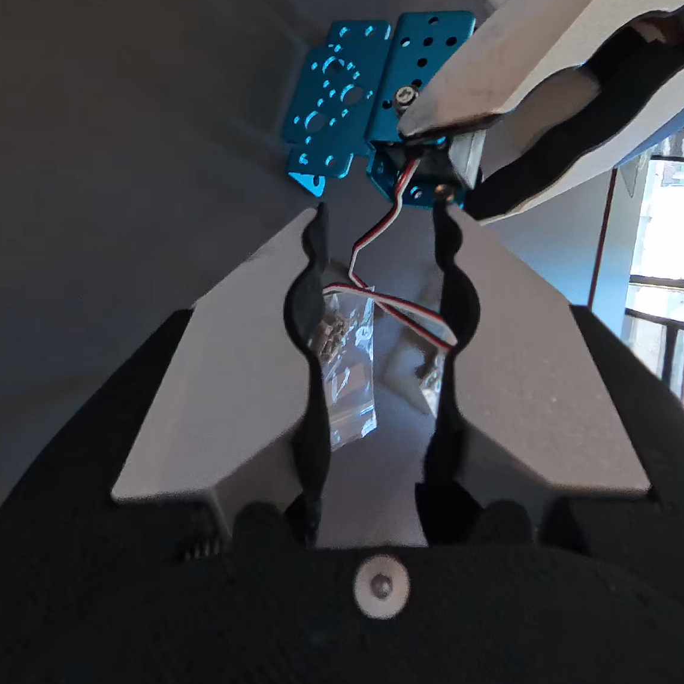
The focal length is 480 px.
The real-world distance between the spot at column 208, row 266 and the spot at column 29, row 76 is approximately 2.5 inches.
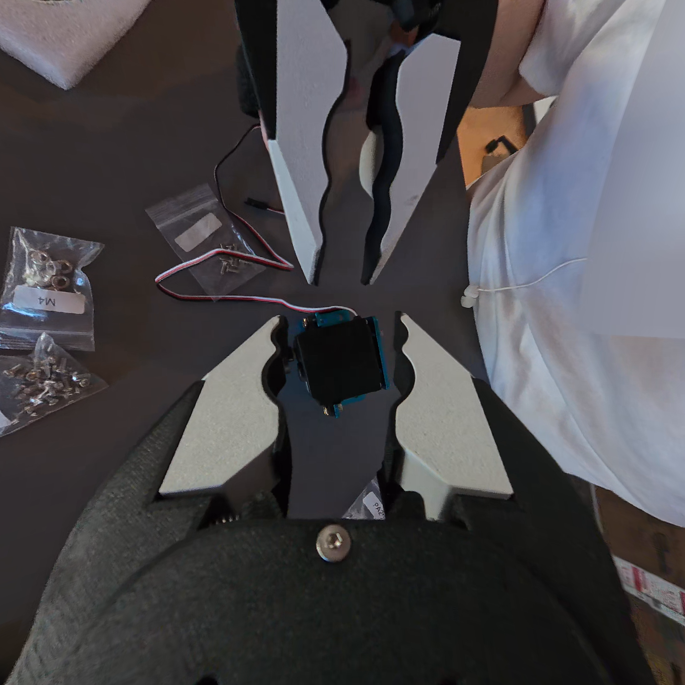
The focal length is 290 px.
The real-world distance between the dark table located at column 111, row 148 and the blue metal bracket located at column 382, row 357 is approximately 7.6 inches.
